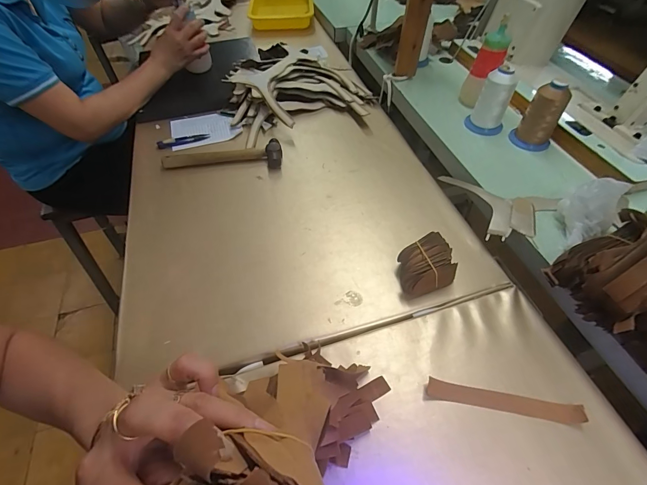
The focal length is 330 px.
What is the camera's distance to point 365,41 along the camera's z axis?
2.684 feet

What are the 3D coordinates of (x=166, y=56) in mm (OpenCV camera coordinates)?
(-322, -382, 686)

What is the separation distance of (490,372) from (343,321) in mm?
181

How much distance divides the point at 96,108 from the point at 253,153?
30.3 cm

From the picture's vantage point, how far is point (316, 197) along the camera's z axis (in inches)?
22.22

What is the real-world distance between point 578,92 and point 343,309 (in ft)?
2.395

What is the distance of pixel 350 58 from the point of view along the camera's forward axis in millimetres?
877

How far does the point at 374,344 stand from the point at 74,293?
123.3 cm

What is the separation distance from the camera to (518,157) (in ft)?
1.956

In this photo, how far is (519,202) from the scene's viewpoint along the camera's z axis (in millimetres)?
506

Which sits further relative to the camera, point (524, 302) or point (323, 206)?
point (323, 206)

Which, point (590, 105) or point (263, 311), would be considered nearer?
point (263, 311)

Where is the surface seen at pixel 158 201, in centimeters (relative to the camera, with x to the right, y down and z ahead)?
(-28.1, -7.0, 57.1)

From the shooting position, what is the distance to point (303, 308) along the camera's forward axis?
17.58 inches

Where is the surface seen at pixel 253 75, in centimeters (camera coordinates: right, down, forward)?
(-14.4, -34.3, 68.5)

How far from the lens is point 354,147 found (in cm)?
64.2

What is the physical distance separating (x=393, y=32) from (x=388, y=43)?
0.026 meters

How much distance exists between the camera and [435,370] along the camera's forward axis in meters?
0.388

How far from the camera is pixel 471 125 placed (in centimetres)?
63.1

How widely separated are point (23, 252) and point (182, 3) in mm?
1162

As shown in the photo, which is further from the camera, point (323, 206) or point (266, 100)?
point (266, 100)

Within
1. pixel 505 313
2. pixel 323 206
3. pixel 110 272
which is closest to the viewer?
pixel 505 313

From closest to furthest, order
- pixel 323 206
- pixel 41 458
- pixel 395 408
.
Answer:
pixel 395 408, pixel 323 206, pixel 41 458
